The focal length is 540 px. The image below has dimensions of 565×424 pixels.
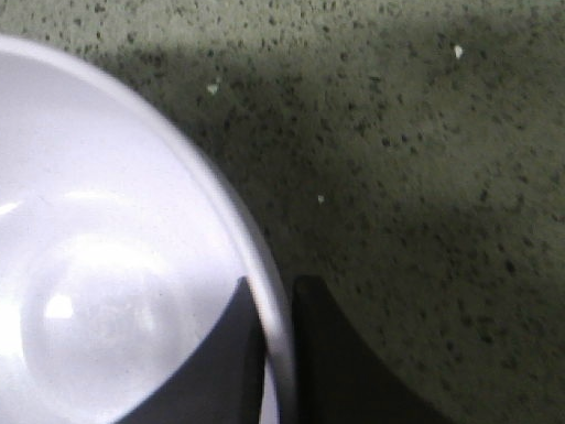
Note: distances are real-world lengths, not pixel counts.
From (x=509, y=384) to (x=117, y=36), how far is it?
0.154 meters

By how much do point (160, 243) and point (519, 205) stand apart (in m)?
0.103

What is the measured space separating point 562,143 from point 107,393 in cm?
14.8

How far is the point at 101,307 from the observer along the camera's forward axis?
16.3 centimetres

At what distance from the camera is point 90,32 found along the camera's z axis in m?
0.170

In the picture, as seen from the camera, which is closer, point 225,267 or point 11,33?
point 225,267

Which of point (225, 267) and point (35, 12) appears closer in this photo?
point (225, 267)

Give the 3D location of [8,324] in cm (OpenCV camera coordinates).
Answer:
(-8.1, 3.3, 16.4)

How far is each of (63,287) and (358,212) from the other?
90mm

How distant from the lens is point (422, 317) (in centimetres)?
15.7

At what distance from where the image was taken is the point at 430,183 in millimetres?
159

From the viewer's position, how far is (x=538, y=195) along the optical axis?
15.6cm

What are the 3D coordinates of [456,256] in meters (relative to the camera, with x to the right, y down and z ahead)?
(0.050, 0.012, 0.157)

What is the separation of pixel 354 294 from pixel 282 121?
0.055 metres

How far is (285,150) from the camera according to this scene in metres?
0.163

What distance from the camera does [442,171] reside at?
0.158 metres

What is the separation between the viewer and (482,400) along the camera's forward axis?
6.08 inches

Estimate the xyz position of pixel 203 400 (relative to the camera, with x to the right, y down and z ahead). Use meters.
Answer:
(-0.010, 0.024, 0.073)

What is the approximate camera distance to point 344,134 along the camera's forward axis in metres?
0.161

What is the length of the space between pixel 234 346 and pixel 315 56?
0.339 ft
